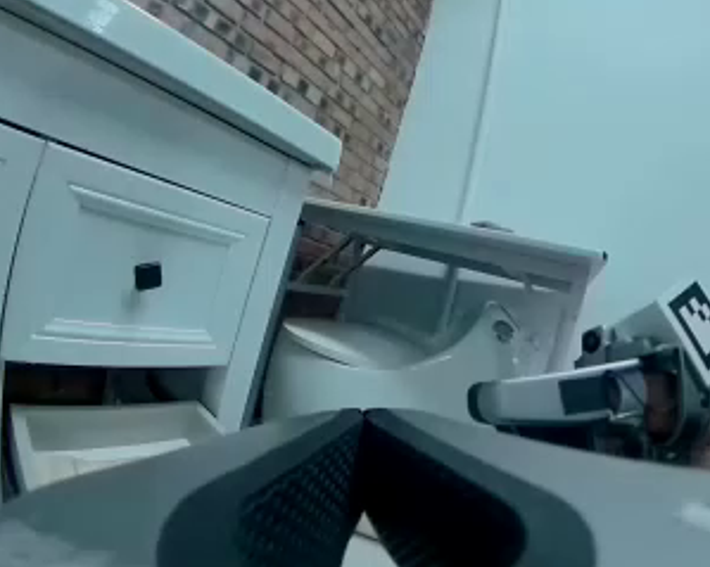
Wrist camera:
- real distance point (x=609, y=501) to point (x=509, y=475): 2.1 centimetres
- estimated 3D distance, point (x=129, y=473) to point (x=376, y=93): 139.6 centimetres
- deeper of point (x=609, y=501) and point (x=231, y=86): point (x=231, y=86)
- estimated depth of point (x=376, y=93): 123.2 centimetres
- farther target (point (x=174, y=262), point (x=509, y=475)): point (x=174, y=262)
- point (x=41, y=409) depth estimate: 33.7 centimetres
